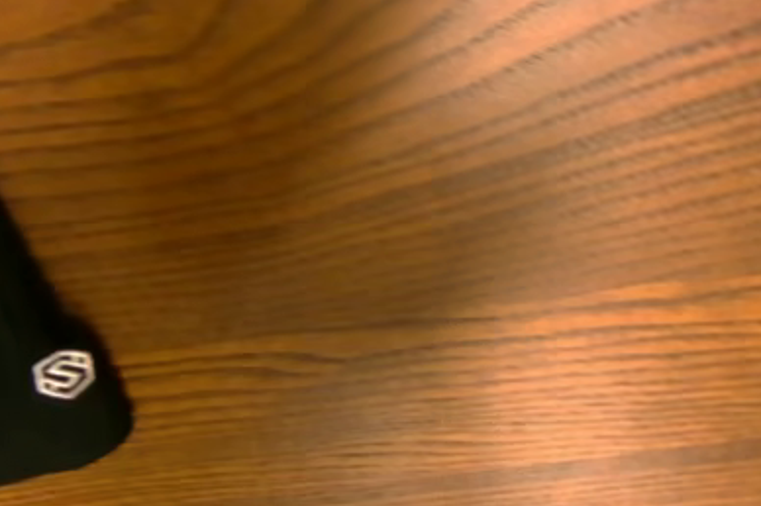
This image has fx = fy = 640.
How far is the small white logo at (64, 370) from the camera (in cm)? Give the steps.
Physical size ≈ 1.8 cm
Endpoints: (64, 350), (64, 399)
Size in pixels = 399 − 350 = 49 px
Depth = focal length × physical size ÷ size in pixels = 640 × 1.8 ÷ 49 = 23.5 cm
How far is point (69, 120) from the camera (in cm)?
20.1
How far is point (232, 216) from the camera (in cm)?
21.5
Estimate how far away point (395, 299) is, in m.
0.228
